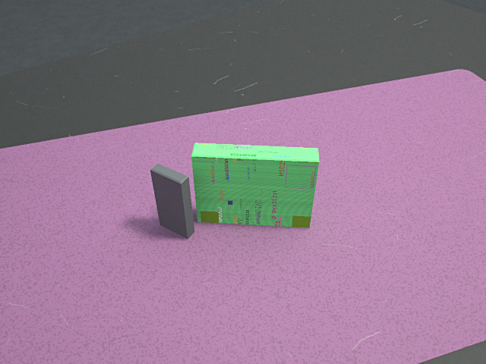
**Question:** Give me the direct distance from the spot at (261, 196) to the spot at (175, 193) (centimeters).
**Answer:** About 6 cm

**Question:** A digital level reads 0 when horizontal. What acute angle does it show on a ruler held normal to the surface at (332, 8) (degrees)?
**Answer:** About 90 degrees

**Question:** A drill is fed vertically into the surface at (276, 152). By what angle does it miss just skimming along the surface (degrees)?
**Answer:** About 90 degrees

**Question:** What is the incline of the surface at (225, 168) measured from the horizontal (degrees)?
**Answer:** About 90 degrees

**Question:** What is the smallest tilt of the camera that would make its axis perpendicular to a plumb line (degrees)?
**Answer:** About 42 degrees

